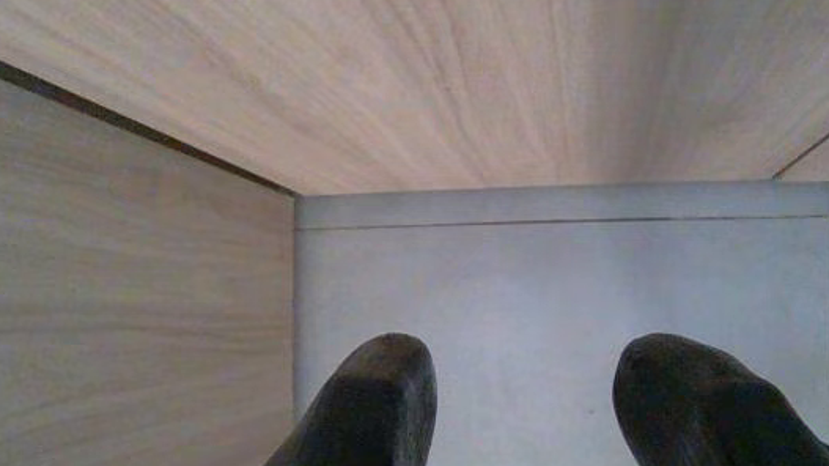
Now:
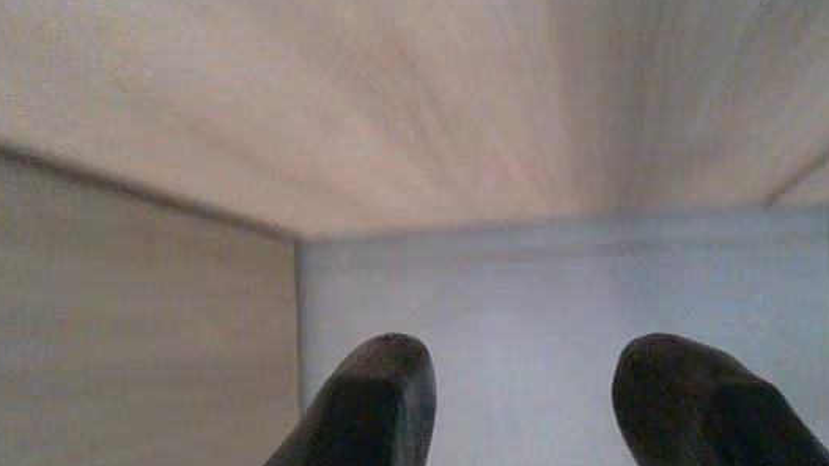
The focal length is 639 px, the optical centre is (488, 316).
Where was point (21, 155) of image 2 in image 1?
[21, 77]
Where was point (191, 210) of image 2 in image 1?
[192, 155]
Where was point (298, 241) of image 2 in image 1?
[298, 194]
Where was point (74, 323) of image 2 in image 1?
[71, 260]
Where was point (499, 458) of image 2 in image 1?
[493, 427]
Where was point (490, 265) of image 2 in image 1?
[491, 231]
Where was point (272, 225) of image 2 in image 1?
[273, 179]
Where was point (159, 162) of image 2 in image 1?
[165, 96]
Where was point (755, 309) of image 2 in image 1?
[756, 286]
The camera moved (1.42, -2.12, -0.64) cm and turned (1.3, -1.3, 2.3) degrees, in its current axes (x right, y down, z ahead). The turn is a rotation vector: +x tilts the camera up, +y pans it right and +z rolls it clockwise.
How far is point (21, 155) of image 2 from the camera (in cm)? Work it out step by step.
Same point in image 1: (21, 77)
Lens distortion: small
Without the rotation = (21, 77) rotated by (-1.3, 1.3, -2.3) degrees = (38, 115)
Disparity in y = 115 - 155 = -40 px
Pixels from centre = 115 - 316 = -201 px
Depth = (focal length × move down - pixels from centre × move ahead) / disparity = (639 × (-2.12) - (-201) × (-0.64)) / (-40) = (-1354.68 - 128.64) / (-40) = -1483.32 / (-40) = 37.1 cm
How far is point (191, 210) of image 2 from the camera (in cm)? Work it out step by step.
Same point in image 1: (192, 155)
Lens distortion: small
Without the rotation = (192, 155) rotated by (-1.3, 1.3, -2.3) degrees = (205, 183)
Disparity in y = 183 - 210 = -27 px
Pixels from centre = 183 - 316 = -133 px
Depth = (focal length × move down - pixels from centre × move ahead) / disparity = (639 × (-2.12) - (-133) × (-0.64)) / (-27) = (-1354.68 - 85.12) / (-27) = -1439.8 / (-27) = 53.3 cm
